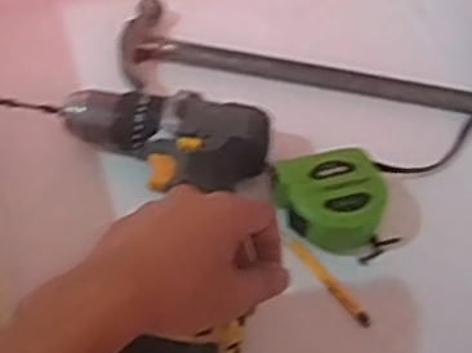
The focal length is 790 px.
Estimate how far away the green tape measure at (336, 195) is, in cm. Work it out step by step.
Edges: (273, 199), (388, 199)
Actual size ≈ 8.6 cm
Apparent size = 388 − 273 = 115 px
Distance = focal length × actual size ÷ apparent size = 790 × 8.6 ÷ 115 = 59.1 cm
